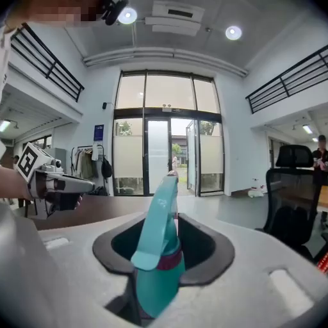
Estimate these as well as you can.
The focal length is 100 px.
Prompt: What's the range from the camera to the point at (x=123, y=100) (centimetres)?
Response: about 257.2 cm

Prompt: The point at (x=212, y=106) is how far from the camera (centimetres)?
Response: about 283.4 cm

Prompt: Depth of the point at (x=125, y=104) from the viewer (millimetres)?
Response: about 2578 mm

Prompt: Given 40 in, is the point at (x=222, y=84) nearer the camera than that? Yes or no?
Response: no

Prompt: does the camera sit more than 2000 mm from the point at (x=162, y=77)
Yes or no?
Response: yes

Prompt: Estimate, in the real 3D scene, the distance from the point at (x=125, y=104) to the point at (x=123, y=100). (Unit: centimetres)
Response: about 15.5 cm

